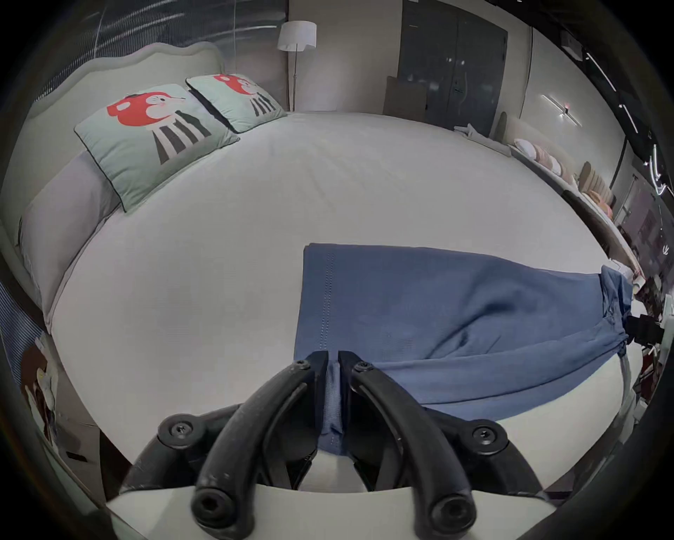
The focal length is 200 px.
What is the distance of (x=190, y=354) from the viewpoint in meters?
0.116

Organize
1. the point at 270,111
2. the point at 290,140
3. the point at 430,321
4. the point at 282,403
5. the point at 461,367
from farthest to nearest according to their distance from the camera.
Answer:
the point at 270,111, the point at 290,140, the point at 430,321, the point at 461,367, the point at 282,403

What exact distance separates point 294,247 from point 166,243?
6.97 inches

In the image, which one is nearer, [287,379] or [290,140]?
[287,379]

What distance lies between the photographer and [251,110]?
608 millimetres

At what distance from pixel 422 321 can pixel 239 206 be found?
0.819 ft

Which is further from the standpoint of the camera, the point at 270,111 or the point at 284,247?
the point at 270,111

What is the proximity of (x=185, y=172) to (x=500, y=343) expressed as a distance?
2.019 feet

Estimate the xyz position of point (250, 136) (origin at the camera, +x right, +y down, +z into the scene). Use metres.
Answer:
(-0.294, -0.448, 0.533)

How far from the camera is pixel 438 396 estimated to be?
100 mm

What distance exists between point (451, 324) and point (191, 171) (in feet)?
1.816

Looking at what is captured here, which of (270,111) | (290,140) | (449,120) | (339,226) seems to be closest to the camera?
(339,226)

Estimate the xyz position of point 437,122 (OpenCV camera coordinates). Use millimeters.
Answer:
(1343, -1974, 1993)

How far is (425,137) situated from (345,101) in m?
2.121

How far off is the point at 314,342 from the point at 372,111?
9.233 feet

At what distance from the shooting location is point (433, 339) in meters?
0.127

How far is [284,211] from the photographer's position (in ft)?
0.752

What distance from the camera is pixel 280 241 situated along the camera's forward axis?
0.640ft

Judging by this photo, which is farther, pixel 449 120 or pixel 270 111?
pixel 449 120

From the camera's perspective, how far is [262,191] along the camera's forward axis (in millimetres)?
263

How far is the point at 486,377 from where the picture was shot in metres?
0.101

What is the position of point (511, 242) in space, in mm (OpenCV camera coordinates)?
(244, -38, 210)

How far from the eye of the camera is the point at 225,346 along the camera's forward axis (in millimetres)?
125
